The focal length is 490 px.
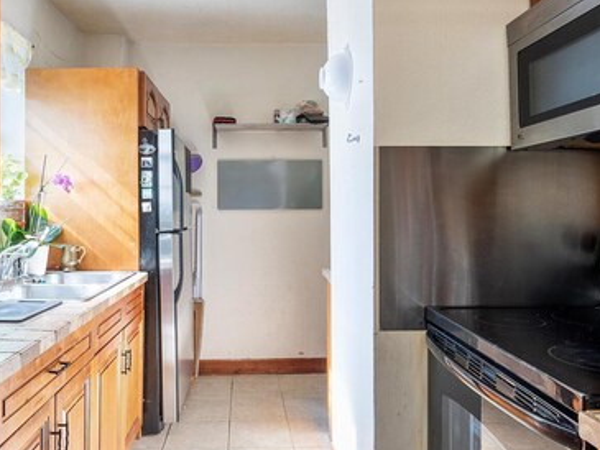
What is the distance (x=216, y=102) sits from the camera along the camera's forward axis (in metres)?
3.62

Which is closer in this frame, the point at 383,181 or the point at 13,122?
the point at 383,181

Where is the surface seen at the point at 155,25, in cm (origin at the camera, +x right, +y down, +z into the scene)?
(-98, -135, 322)

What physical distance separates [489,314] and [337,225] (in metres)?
0.81

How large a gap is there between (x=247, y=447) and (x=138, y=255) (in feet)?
3.72

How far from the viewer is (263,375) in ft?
12.0

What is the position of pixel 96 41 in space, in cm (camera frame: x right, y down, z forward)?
(-145, -130, 334)

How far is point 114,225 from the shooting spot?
8.41 feet

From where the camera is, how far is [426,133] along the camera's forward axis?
5.19 feet

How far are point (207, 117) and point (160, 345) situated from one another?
69.6 inches

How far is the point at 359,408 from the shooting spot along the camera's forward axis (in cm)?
180

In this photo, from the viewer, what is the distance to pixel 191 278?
3.12 metres

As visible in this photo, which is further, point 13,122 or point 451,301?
point 13,122

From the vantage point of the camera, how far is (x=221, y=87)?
362 centimetres

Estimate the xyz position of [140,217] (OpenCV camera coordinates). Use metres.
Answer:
(-0.86, -0.04, 2.58)

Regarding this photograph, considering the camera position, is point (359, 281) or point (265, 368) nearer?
point (359, 281)

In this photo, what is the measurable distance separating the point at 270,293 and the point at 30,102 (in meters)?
2.07

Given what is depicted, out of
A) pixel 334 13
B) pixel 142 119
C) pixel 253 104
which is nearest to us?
pixel 334 13

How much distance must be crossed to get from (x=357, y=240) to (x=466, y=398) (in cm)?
65

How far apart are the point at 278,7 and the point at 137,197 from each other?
1472 mm

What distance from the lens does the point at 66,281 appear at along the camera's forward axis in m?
2.37

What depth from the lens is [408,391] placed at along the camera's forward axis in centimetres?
159

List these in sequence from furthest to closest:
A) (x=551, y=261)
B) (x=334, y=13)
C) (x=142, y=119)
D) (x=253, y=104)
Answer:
1. (x=253, y=104)
2. (x=142, y=119)
3. (x=334, y=13)
4. (x=551, y=261)
